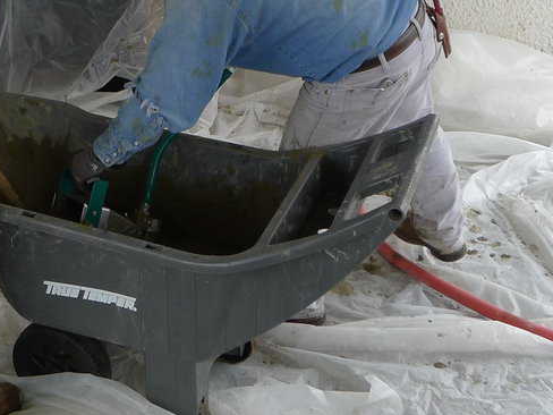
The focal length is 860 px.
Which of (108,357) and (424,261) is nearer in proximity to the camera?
(108,357)

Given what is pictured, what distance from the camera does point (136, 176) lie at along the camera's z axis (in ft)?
6.75

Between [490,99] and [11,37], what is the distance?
1.80 m

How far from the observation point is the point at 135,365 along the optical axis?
6.99 ft

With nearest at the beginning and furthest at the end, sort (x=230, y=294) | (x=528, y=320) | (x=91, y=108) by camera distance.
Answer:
1. (x=230, y=294)
2. (x=528, y=320)
3. (x=91, y=108)

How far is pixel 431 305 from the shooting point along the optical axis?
2488 millimetres

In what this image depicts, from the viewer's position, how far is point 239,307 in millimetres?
1652

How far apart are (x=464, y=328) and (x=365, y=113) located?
0.59m

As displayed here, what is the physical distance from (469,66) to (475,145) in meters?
0.40

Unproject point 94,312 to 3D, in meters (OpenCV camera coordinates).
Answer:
(-0.36, 0.21, 1.71)

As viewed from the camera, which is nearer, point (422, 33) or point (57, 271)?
point (57, 271)

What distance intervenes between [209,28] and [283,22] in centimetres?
22

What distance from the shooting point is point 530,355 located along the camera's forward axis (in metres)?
2.27

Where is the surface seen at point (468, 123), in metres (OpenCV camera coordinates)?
(0.73, -0.33, 3.37)

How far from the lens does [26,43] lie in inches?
111

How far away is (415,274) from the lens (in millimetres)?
2501

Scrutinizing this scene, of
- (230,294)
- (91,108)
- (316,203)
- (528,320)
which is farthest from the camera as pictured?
(91,108)

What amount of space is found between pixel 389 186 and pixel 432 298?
78 cm

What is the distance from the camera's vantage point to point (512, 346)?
2266 mm

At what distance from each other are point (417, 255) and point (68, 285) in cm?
129

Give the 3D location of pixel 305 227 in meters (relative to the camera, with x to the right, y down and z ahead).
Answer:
(0.06, 0.04, 1.96)

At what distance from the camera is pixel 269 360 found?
2.19 m

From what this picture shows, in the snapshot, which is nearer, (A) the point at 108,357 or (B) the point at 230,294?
(B) the point at 230,294
